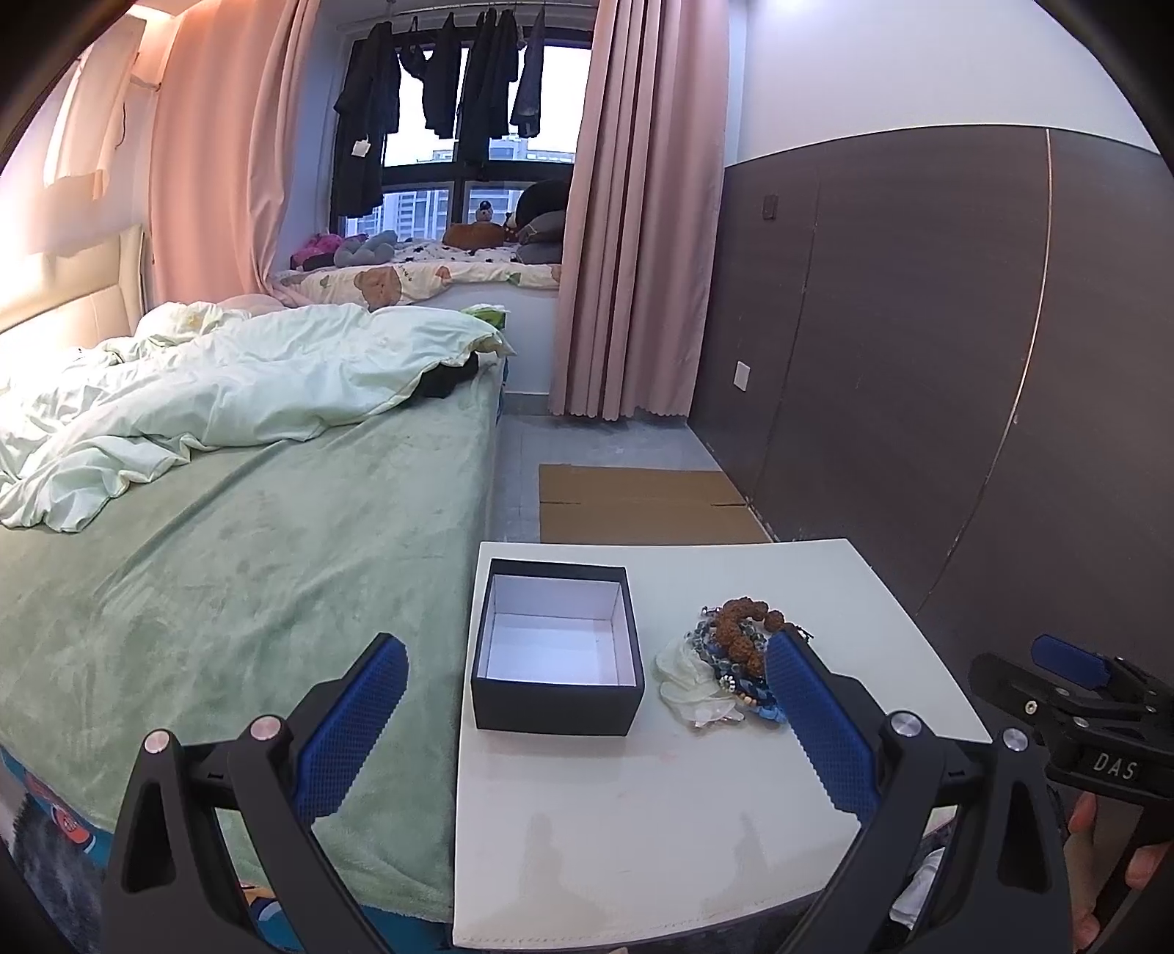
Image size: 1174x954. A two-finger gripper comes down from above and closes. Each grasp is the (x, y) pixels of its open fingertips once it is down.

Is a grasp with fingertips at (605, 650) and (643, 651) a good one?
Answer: Yes

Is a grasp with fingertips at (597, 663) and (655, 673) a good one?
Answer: Yes

